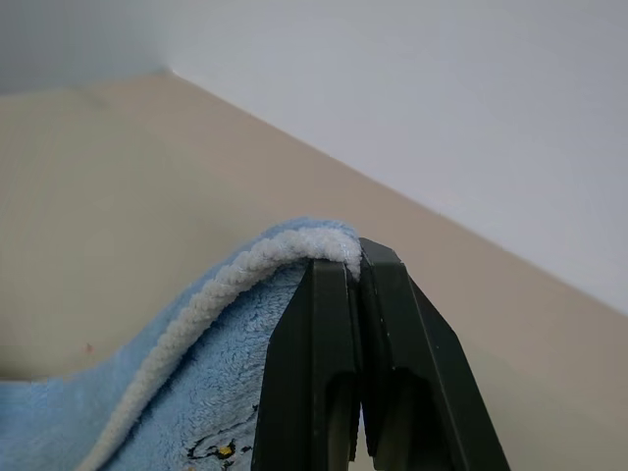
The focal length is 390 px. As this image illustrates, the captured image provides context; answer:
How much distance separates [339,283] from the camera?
0.244 feet

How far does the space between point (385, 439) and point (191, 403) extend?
59 millimetres

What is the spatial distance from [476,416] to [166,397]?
0.086 metres

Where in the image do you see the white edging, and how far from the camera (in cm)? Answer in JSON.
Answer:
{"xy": [294, 245], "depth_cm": 8.4}

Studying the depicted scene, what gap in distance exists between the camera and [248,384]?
97 mm

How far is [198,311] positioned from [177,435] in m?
0.044

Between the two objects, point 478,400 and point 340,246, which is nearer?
point 478,400

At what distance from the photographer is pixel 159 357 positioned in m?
0.101

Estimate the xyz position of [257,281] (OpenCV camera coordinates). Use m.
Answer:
(-0.012, 0.011, 0.090)

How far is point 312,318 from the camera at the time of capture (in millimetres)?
66

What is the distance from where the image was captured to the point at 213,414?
0.101 meters

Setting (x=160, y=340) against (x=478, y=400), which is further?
(x=160, y=340)

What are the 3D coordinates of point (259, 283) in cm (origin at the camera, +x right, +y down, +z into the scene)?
(-1.2, 1.1, 9.2)

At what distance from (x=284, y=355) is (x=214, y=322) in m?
0.041

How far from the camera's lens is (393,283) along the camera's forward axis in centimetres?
7.3

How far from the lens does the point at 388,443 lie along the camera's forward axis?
66 millimetres

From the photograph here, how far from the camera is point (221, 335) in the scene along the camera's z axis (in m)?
0.098
